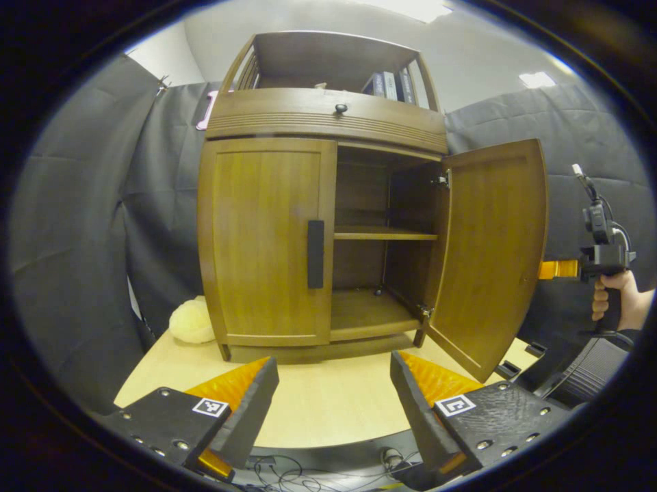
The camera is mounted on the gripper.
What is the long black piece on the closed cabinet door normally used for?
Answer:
Pulling the door open
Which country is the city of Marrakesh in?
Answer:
Marrakesh is in Morocco.
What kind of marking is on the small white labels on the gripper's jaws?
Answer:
They carry black-and-white square patterns that look like printed tracking markers.
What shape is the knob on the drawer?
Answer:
The drawer knob is rounded.
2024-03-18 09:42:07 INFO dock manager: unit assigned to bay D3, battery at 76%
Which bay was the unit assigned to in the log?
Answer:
The unit was assigned to bay D3.
How far back from the lens is the spot at (x=312, y=404)?
Answer:
It's roughly 380 millimetres from the lens.
I'd like to know the distance between the surface at (x=465, y=312) and the surface at (x=466, y=346).
Answer:
My estimate is 99 millimetres.
Say how far the spot at (x=312, y=404) is from the surface at (x=225, y=398).
Answer:
Somewhere around 443 millimetres.
